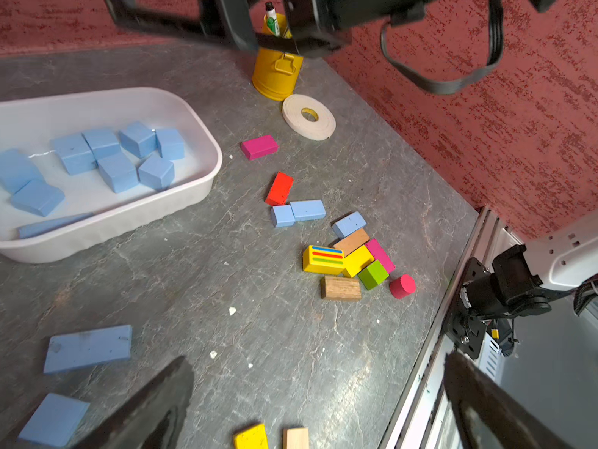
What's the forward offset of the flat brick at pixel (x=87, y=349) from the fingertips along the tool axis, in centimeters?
About 10.1 centimeters along the axis.
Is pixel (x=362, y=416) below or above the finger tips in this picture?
In the picture, pixel (x=362, y=416) is below the finger tips.
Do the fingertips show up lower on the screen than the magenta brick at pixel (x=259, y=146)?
Yes.
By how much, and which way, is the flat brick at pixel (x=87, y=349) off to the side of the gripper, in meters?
For the flat brick at pixel (x=87, y=349): 0.217 meters to the left.
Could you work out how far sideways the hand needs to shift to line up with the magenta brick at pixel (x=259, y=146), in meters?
Maybe 0.104 meters to the left.
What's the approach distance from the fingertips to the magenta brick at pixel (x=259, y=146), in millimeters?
398 millimeters.
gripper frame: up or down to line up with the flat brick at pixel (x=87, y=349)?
In the gripper frame, pointing straight at the flat brick at pixel (x=87, y=349) requires the gripper to move down.
